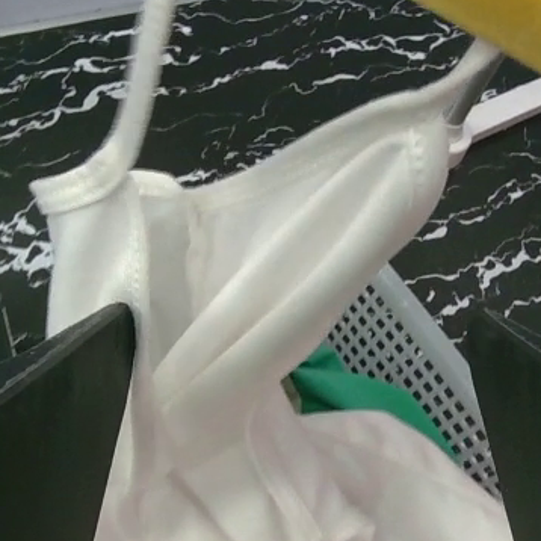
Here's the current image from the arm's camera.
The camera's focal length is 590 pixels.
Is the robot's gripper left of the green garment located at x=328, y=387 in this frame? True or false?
true

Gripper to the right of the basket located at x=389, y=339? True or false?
false

